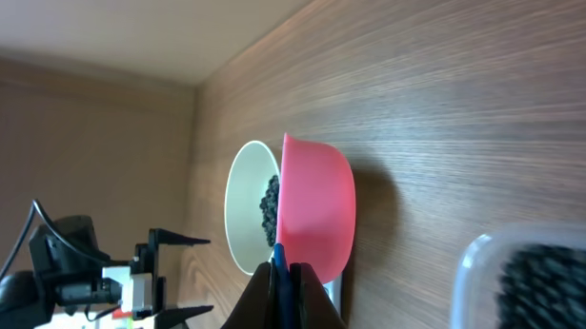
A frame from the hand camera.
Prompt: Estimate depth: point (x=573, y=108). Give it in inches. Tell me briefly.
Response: The camera sees point (x=573, y=108) at a depth of 8.2 in.

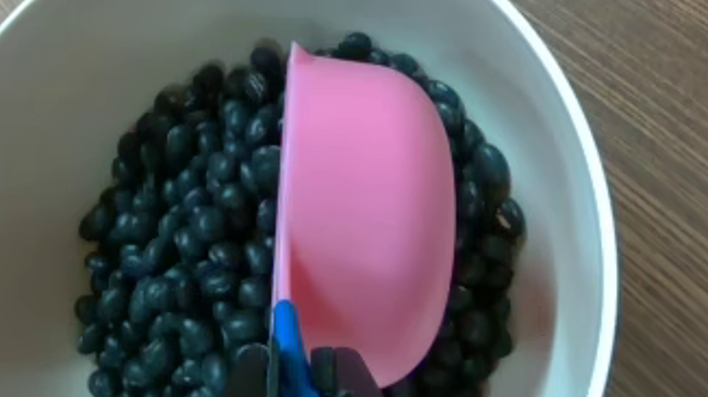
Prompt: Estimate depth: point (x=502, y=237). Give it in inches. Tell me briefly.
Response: The camera sees point (x=502, y=237) at a depth of 7.3 in.

